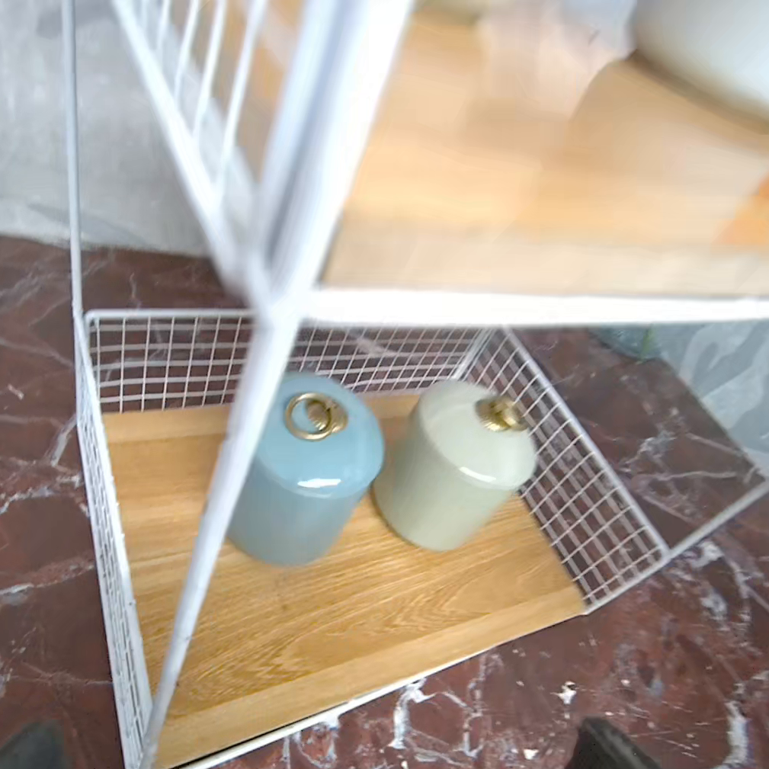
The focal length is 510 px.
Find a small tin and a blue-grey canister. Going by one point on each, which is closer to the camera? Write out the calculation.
Small tin: at (459, 462), depth: about 27.7 cm
Blue-grey canister: at (317, 462), depth: about 23.9 cm
Depths: 23.9 < 27.7
Closer: blue-grey canister
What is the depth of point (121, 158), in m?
0.416
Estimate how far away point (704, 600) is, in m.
0.411
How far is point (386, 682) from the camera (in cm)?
27.4
